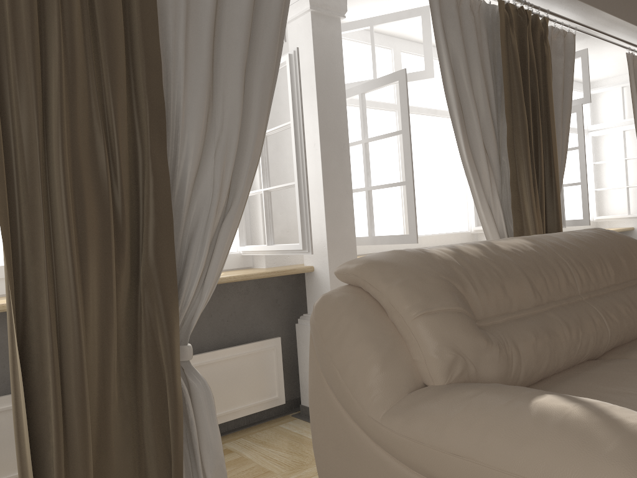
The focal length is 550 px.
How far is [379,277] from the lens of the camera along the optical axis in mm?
1640

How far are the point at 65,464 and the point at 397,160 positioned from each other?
113 inches

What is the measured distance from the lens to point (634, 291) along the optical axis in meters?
2.28

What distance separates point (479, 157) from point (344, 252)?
925 millimetres

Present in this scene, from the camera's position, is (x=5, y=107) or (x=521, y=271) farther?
(x=521, y=271)

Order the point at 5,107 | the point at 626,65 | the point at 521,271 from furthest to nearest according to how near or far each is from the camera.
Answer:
1. the point at 626,65
2. the point at 521,271
3. the point at 5,107

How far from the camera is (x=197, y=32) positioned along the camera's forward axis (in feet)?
6.42

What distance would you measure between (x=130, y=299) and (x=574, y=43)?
339 cm

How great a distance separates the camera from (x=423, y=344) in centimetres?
151

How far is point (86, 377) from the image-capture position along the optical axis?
5.17ft

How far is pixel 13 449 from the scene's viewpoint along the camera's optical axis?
2092 mm

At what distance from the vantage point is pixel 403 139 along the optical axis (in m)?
2.91

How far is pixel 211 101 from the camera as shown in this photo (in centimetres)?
201

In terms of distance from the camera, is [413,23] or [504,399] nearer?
[504,399]

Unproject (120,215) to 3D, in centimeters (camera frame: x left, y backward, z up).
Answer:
(62, -172, 7)

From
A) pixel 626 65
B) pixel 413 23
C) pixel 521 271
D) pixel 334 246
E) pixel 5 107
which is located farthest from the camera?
pixel 626 65

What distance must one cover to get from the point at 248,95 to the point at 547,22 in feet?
7.41

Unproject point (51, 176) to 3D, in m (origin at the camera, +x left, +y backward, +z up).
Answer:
(0.77, -1.59, 0.18)

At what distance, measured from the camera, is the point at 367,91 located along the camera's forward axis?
10.2ft

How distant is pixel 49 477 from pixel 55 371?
1.00ft

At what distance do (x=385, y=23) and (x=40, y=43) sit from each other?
7.15ft

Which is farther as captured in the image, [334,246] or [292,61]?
[334,246]

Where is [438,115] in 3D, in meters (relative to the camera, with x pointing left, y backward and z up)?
(-0.90, -4.13, 0.92)
